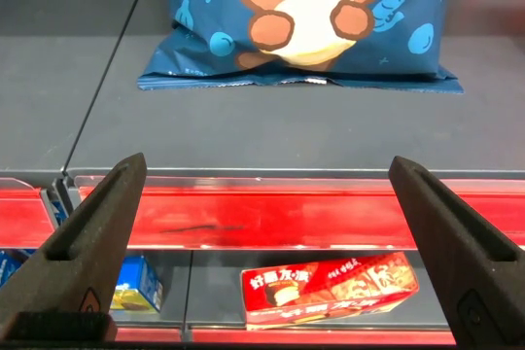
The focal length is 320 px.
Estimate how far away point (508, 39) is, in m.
0.248
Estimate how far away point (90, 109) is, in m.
0.201
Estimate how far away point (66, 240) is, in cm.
8.0
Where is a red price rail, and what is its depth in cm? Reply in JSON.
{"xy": [200, 213], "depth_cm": 17.7}
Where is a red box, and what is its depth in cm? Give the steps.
Position in the image: (301, 293)
Opposite edges: (244, 300), (416, 279)
Apparent span = sqrt((416 - 244)**2 + (300 - 279)**2) = 173 px
Physical span ~ 24.0 cm
Depth = focal length * physical span / apparent span = 320 * 24.0 / 173 = 44.4 cm
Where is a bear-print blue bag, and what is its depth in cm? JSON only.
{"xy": [351, 43], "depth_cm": 17.9}
